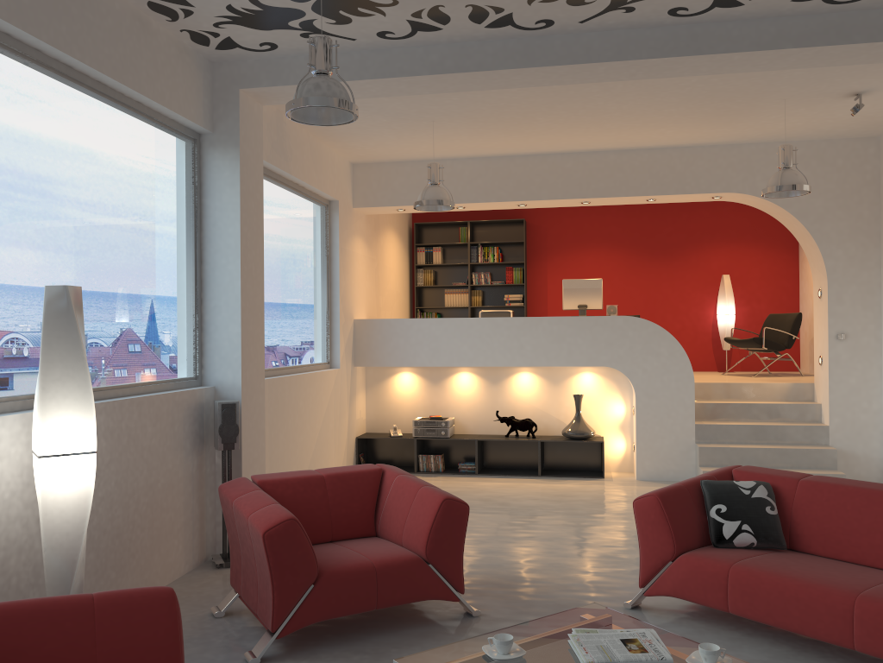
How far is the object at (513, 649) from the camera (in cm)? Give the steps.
Edges: (482, 651), (525, 651)
Actual size ≈ 16.9 cm
Size in the image = 525 − 482 = 43 px
Focal length ≈ 760 px
Distance = focal length × actual size / size in the image = 760 × 16.9 / 43 = 298.7 cm
